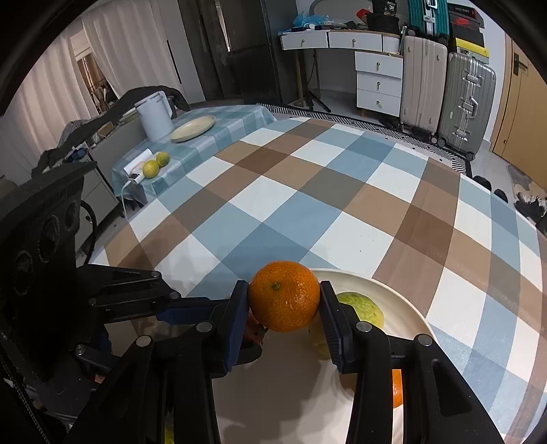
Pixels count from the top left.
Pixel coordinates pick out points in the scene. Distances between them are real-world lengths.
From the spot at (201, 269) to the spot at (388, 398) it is 21.4 centimetres.
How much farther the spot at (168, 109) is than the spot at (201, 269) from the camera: 59.8 centimetres.
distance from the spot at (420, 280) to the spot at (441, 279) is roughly 2.6 centimetres
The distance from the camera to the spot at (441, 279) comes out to 16.7 centimetres.
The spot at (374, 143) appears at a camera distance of 32.9 centimetres.
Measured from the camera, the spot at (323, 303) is 10.2 centimetres away.
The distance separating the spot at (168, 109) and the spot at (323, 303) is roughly 117.0 centimetres.
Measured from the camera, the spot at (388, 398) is 4.1 centimetres away.
